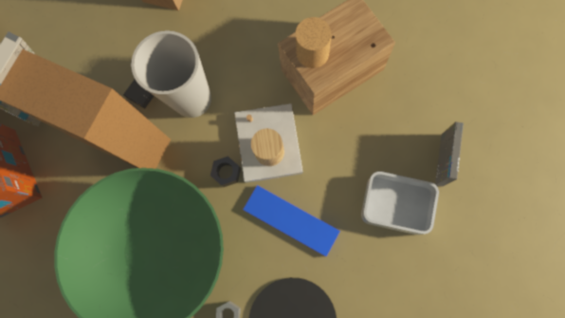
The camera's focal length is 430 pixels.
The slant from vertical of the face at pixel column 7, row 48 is 67 deg.
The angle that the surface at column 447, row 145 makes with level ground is 90 deg.
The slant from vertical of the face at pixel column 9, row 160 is 0 deg.
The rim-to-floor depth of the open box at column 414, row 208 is 0.02 m.
